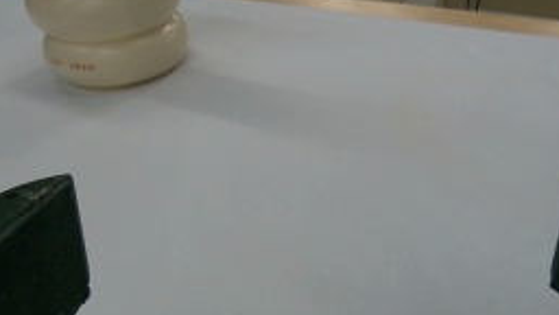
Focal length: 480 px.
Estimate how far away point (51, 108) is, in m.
0.311
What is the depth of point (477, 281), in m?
0.181
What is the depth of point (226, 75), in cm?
33.5
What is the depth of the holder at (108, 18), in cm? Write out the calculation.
Physical size ≈ 9.5 cm
Edge pixels: (27, 12), (177, 12)
Size in the image = 177 − 27 = 150 px
Distance = focal length × physical size ÷ size in the image = 480 × 9.5 ÷ 150 = 30.4 cm
